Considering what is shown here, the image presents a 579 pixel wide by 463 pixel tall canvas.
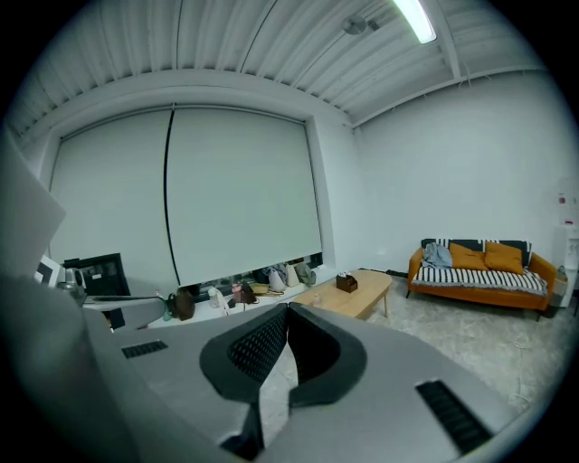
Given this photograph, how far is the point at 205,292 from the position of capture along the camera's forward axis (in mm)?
1323

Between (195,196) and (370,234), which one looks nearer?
(195,196)

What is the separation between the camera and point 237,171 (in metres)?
1.301

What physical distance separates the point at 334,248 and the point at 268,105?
2.031 meters

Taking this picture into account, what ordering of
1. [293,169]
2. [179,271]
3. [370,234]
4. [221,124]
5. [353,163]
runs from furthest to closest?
1. [370,234]
2. [353,163]
3. [293,169]
4. [221,124]
5. [179,271]

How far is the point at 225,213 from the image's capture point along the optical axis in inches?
49.14

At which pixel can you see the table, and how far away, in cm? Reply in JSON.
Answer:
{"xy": [362, 295], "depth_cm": 94.1}

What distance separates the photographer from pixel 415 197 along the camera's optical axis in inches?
61.03

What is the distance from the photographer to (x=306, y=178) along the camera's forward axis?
5.766 feet

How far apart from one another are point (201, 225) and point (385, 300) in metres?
1.898

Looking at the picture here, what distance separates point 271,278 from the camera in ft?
4.408

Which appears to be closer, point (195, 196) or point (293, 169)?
point (195, 196)

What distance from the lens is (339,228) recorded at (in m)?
1.765

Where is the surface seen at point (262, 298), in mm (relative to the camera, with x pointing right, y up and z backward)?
(-260, -647, -1246)

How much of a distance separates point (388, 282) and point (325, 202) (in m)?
1.176

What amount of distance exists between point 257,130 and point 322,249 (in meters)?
1.757

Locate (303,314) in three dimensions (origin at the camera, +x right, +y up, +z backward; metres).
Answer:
(0.010, -0.059, -0.090)

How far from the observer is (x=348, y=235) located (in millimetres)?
1862
